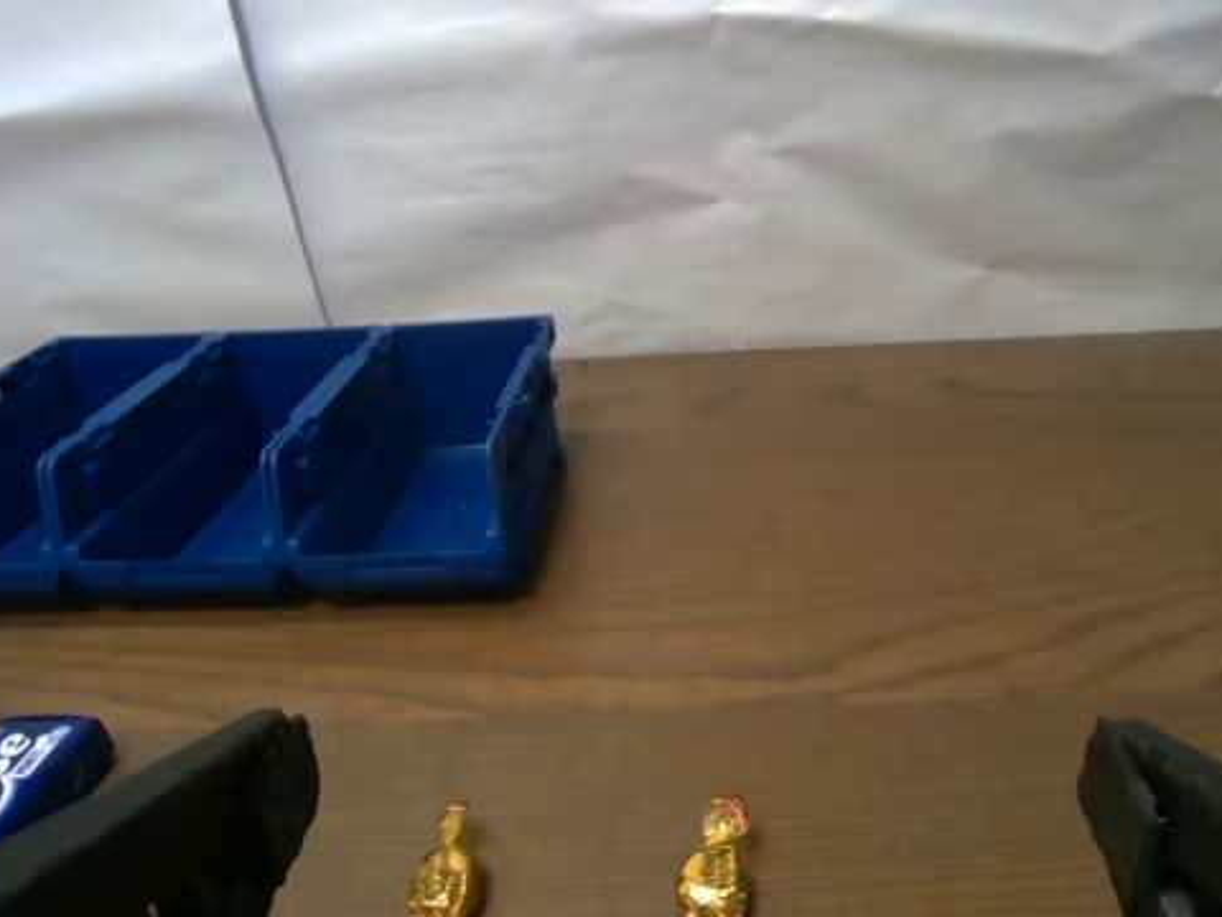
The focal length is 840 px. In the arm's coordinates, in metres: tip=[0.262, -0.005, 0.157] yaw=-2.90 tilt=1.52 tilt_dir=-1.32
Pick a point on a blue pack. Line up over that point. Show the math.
Blue pack: pixel (39, 762)
Going straight down, the gripper lands: below the picture
Offset right in the picture ~ -0.243 m
Offset up in the picture ~ 0.118 m
Picture right, in the arm's axes = (cos(yaw), sin(yaw)) = (cos(-2.90), sin(-2.90)) = (-0.971, -0.239)
Picture up, in the arm's axes = (-sin(yaw), cos(yaw)) = (0.239, -0.971)
Move = offset right * picture right + offset up * picture up = -0.243 * (-0.971, -0.239) + 0.118 * (0.239, -0.971) = (0.264, -0.057) m
New position = tip + move = (0.262, -0.005) + (0.264, -0.057) = (0.526, -0.062) m
Distance to move = sqrt(0.264**2 + (-0.057)**2) = 0.270 m
Already lined up (within 0.02 m)? 0.270 >= 0.02, so no
